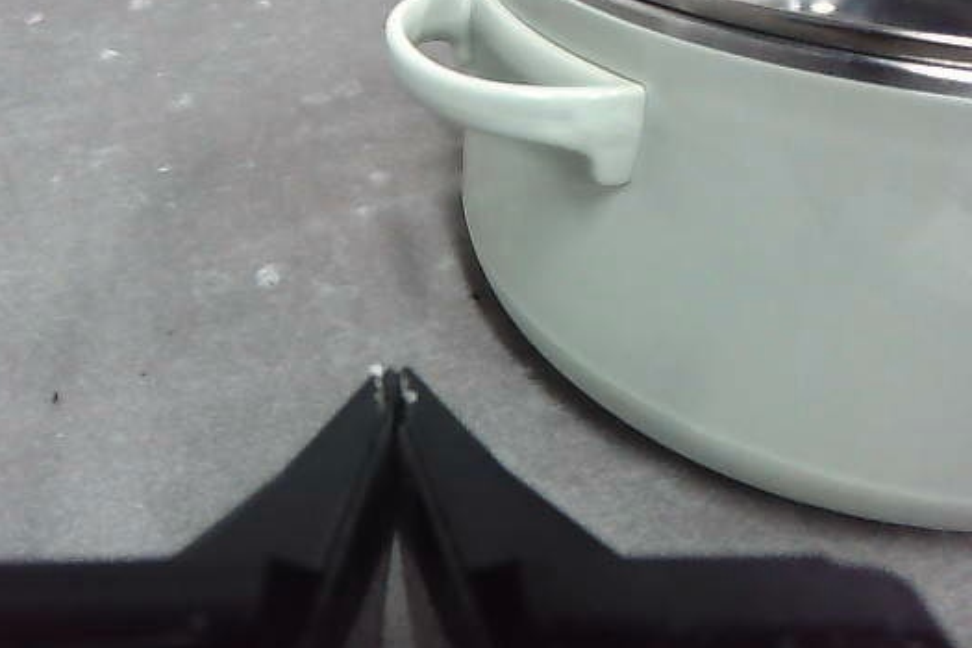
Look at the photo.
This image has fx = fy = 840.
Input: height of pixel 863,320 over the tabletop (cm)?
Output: About 7.9 centimetres
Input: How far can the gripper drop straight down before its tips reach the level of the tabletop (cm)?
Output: About 10.6 centimetres
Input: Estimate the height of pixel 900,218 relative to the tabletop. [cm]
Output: About 10.5 centimetres
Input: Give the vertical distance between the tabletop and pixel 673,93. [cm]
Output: About 12.0 centimetres
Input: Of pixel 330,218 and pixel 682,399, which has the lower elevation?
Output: Pixel 330,218
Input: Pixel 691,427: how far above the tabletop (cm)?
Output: About 2.9 centimetres
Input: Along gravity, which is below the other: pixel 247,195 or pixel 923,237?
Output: Pixel 247,195
